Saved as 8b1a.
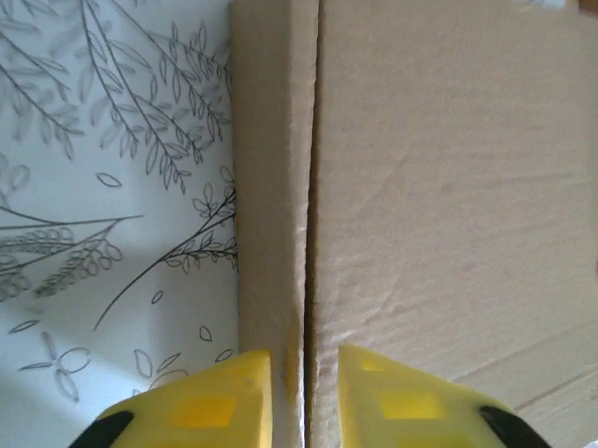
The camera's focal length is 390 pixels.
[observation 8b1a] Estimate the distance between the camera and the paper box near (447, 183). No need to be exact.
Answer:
About 128 millimetres from the camera.
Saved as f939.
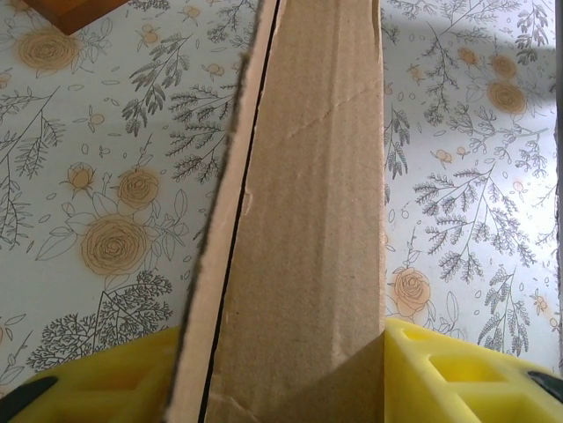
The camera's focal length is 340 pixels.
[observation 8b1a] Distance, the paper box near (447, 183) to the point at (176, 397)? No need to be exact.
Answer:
approx 102 millimetres
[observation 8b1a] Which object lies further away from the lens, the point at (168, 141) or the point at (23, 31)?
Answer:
The more distant is the point at (168, 141).
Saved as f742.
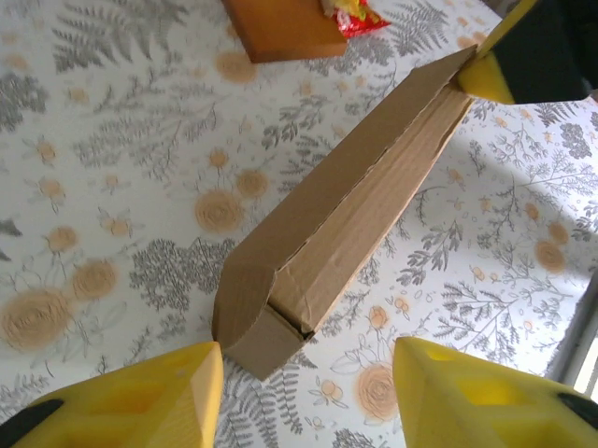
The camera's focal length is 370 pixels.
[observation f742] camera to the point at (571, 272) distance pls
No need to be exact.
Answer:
The point at (571, 272) sits about 401 millimetres away.
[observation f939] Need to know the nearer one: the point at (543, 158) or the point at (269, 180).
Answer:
The point at (269, 180) is nearer.
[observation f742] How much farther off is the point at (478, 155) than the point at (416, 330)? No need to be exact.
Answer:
The point at (478, 155) sits 122 millimetres further back.
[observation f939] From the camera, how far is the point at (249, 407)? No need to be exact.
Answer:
Maybe 75 millimetres.
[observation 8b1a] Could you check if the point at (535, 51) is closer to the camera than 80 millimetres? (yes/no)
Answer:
No.
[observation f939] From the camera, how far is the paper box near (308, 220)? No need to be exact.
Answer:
About 93 millimetres.
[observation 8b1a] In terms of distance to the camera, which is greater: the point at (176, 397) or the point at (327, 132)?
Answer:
The more distant is the point at (327, 132).
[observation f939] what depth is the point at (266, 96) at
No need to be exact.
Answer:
106 millimetres.
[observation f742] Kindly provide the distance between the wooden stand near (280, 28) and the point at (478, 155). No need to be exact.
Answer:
Roughly 275 millimetres.
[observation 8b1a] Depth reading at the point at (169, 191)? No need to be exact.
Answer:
Depth: 102 millimetres.
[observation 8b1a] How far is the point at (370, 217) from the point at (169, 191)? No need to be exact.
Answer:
Just about 55 millimetres.
